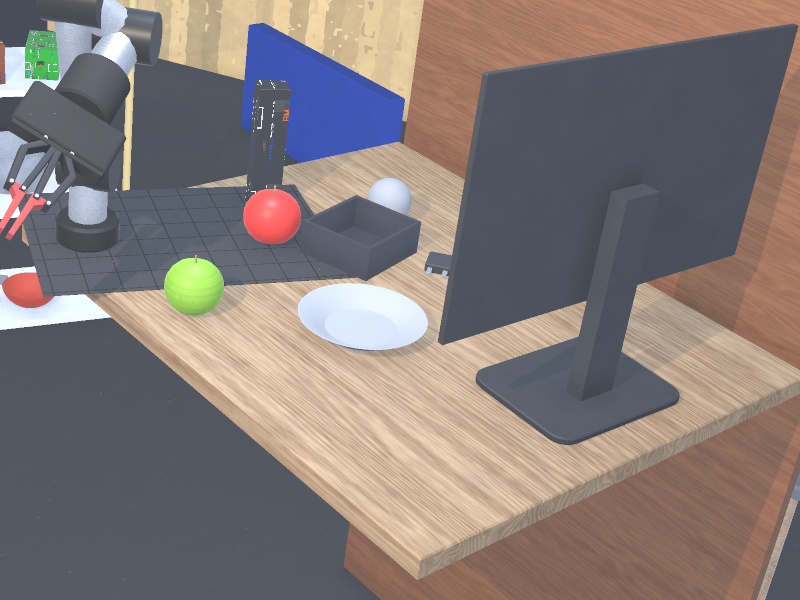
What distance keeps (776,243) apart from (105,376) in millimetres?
1912

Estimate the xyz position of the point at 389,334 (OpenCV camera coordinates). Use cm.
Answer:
(-1.3, 4.4, 176.0)

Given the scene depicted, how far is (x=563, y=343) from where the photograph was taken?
70.33 inches

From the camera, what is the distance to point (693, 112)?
62.49 inches

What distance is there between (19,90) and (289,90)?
1395 millimetres

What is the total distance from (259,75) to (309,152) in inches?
13.23

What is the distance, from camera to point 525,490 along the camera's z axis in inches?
59.57

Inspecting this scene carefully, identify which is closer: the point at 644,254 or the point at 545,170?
the point at 545,170

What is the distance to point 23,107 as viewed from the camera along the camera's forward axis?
5.128ft

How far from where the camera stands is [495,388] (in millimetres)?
1669

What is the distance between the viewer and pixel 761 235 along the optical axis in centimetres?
185.2

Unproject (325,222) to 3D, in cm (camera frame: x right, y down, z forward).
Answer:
(-10.5, -11.0, 195.0)

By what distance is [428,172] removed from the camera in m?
2.235

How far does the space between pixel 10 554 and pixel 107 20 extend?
4.653 ft

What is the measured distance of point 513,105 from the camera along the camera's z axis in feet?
4.550

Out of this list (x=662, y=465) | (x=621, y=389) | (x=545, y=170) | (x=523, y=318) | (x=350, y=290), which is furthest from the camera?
(x=662, y=465)

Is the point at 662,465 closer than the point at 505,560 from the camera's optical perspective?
Yes

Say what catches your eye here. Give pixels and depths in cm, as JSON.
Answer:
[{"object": "box", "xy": [268, 136], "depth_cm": 197.4}, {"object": "tray", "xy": [363, 229], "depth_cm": 201.2}]
